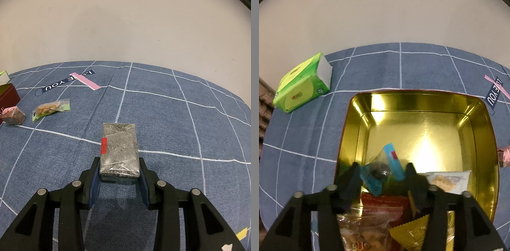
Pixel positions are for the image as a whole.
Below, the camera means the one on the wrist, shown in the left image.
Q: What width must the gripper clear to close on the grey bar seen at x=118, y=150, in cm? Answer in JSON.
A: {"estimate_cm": 3.5}
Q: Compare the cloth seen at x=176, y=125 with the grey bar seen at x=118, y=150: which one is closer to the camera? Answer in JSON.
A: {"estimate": "grey bar"}
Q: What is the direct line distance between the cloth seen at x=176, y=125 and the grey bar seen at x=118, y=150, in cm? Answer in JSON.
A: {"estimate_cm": 10.7}
